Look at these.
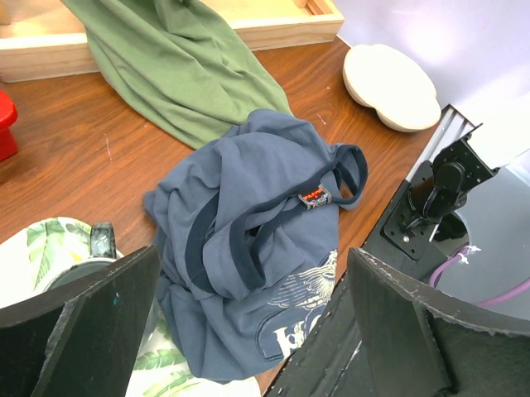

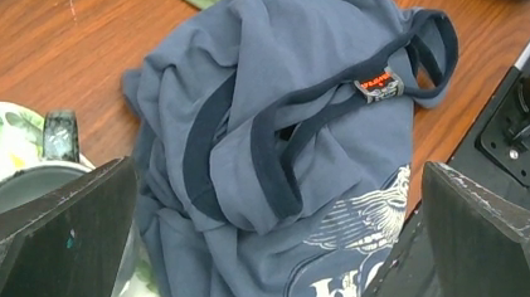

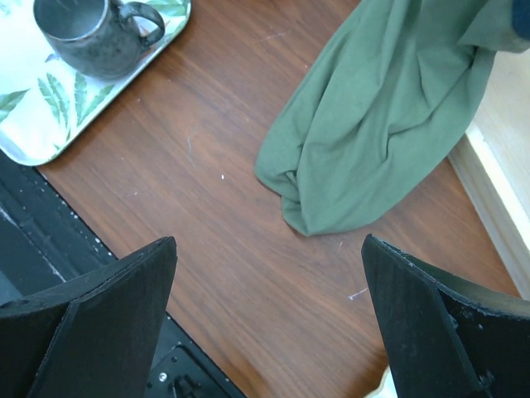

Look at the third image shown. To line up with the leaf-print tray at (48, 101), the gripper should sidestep left.
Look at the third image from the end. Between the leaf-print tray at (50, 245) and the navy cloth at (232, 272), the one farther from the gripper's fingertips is the leaf-print tray.
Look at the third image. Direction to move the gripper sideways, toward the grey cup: left.
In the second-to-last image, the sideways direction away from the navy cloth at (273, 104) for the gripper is right.
